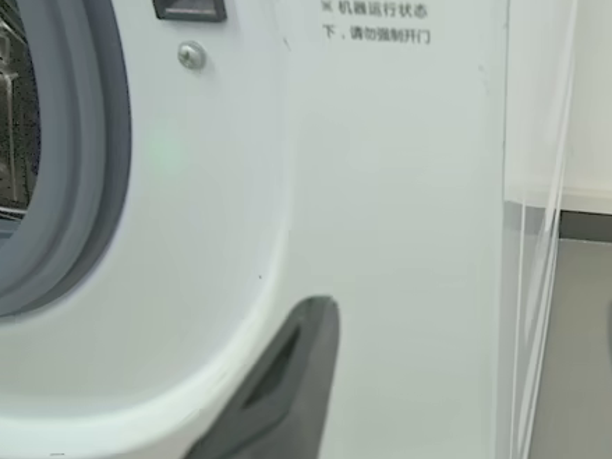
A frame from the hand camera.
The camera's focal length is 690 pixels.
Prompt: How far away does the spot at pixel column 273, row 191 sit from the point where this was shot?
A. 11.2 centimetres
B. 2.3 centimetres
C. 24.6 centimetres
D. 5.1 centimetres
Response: C. 24.6 centimetres

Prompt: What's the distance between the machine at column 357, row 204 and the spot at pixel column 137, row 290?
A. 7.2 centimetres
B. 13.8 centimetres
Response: B. 13.8 centimetres

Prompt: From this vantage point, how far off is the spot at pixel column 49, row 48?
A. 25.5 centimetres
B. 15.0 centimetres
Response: A. 25.5 centimetres

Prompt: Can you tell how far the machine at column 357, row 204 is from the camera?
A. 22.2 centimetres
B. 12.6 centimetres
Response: A. 22.2 centimetres

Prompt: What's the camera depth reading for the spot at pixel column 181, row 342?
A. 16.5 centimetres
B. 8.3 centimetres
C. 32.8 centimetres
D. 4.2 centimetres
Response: C. 32.8 centimetres

